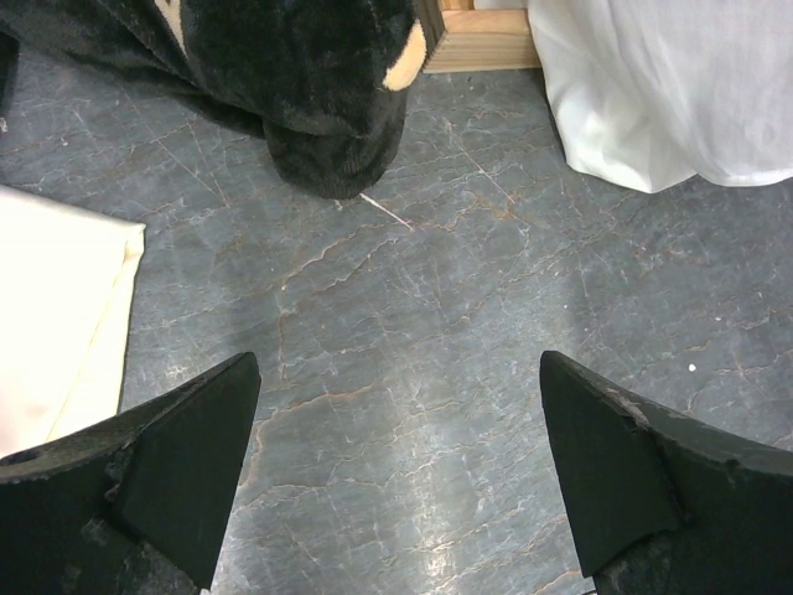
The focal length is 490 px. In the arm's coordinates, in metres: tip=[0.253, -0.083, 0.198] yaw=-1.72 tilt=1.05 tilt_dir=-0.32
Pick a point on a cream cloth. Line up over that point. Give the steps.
Cream cloth: at (70, 259)
Where the gripper would land: (320, 365)
Gap right in the image ≈ -0.151 m
Gap up in the image ≈ 0.062 m
Image right, in the arm's axes = (cos(yaw), sin(yaw)) = (cos(-1.72), sin(-1.72)) = (-0.149, -0.989)
Image up, in the arm's axes = (-sin(yaw), cos(yaw)) = (0.989, -0.149)
Move = gap right × image right + gap up × image up = -0.151 × (-0.149, -0.989) + 0.062 × (0.989, -0.149) = (0.084, 0.140) m
Goal = tip + move = (0.253, -0.083) + (0.084, 0.140) = (0.337, 0.057) m
Length of the move = √(0.084² + 0.140²) = 0.163 m
Already lined up (within 0.02 m)? 0.163 ≥ 0.02, so no
